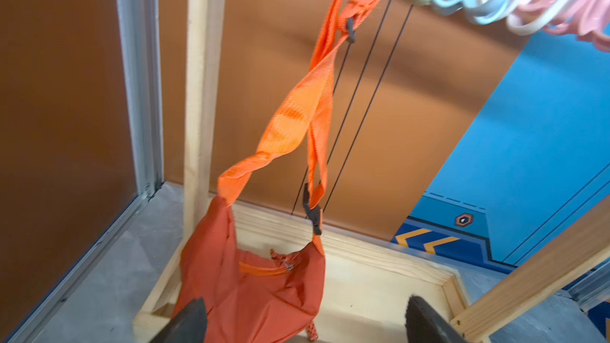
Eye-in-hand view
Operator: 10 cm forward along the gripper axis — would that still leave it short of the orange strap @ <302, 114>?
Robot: yep
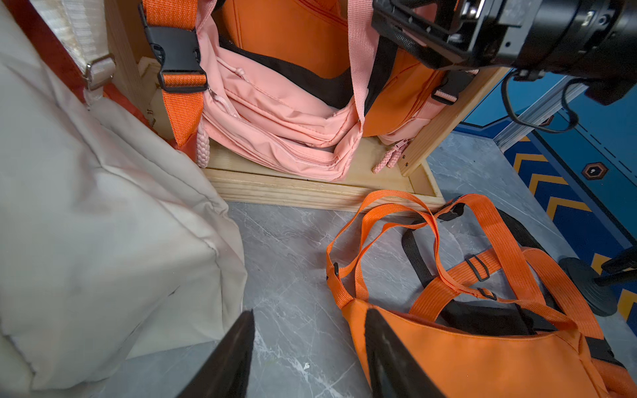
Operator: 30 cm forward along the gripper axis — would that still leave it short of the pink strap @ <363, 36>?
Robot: nope
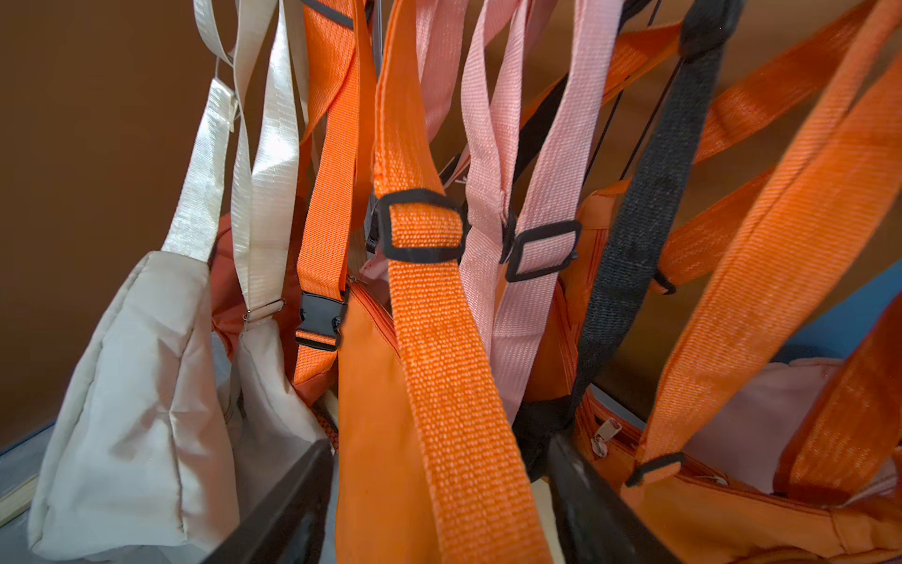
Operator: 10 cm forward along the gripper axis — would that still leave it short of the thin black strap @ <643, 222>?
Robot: nope
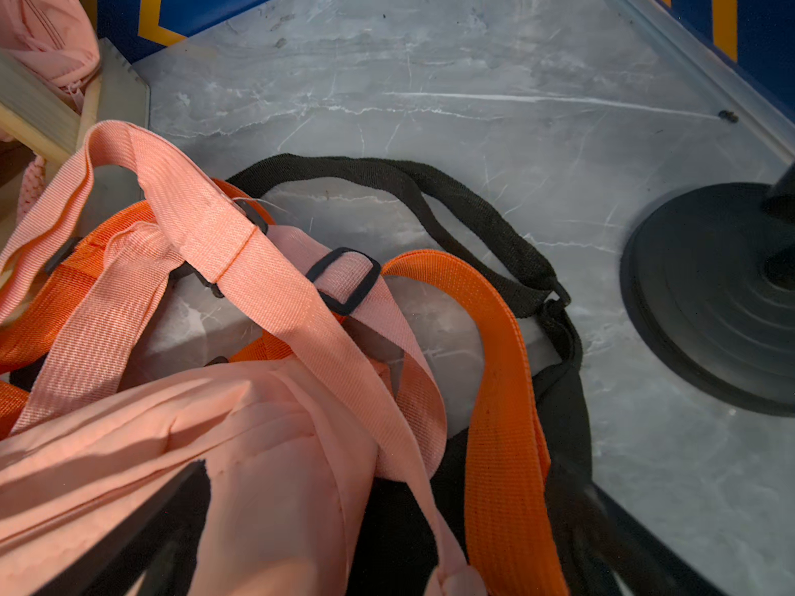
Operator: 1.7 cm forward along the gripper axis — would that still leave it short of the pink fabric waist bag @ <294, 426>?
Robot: yep
